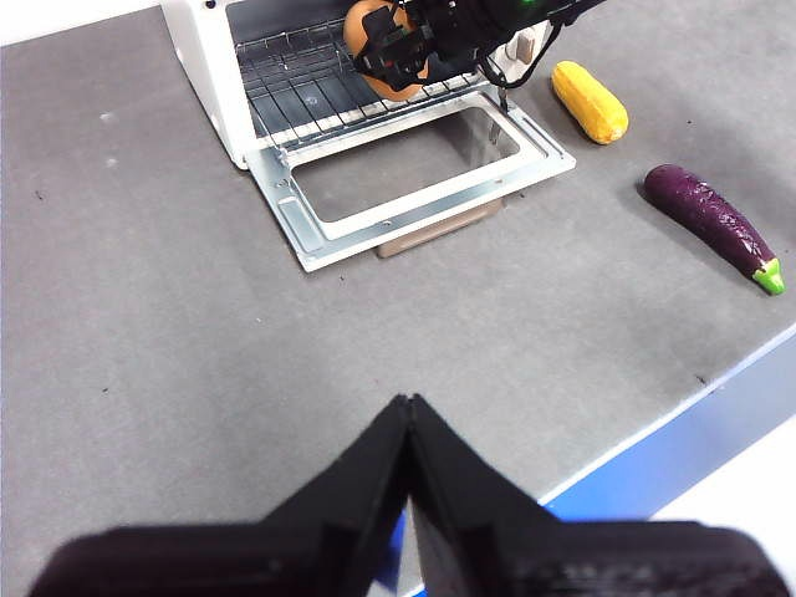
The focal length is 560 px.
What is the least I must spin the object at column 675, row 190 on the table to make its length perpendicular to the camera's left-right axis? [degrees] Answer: About 34 degrees.
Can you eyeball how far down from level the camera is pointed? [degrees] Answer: About 58 degrees.
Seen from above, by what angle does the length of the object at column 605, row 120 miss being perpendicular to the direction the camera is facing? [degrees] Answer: About 65 degrees.
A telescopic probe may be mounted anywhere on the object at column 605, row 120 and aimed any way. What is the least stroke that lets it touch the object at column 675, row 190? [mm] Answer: About 57 mm.
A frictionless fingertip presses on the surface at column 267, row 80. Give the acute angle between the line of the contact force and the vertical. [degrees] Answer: About 3 degrees.
